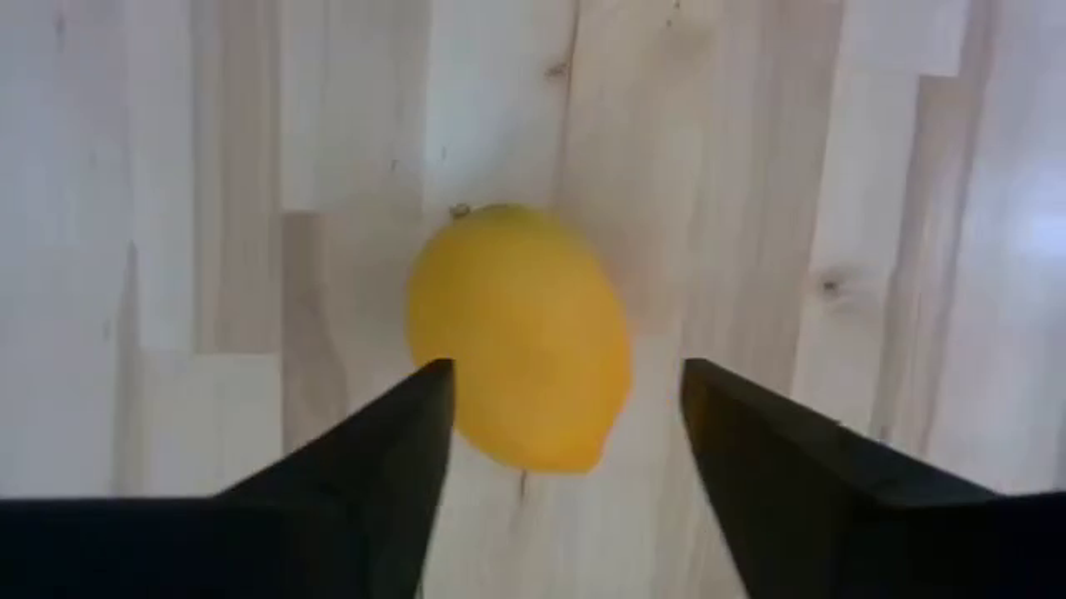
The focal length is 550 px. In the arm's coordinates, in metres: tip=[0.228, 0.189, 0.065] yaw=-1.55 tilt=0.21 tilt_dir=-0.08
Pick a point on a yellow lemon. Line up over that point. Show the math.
Yellow lemon: pixel (517, 313)
Spot straight below the gripper: (571, 354)
Error right in the picture ≈ -0.014 m
Error up in the picture ≈ 0.011 m
Picture right, in the arm's axes = (cos(yaw), sin(yaw)) = (cos(-1.55), sin(-1.55)) = (0.021, -1.000)
Picture up, in the arm's axes = (-sin(yaw), cos(yaw)) = (1.000, 0.021)
Move = error right × picture right + error up × picture up = -0.014 × (0.021, -1.000) + 0.011 × (1.000, 0.021) = (0.011, 0.014) m
Goal = tip + move = (0.228, 0.189) + (0.011, 0.014) = (0.239, 0.203) m
Distance to move = √(0.011² + 0.014²) = 0.018 m
Lined up already (within 0.02 m)? 0.018 < 0.02, so yes
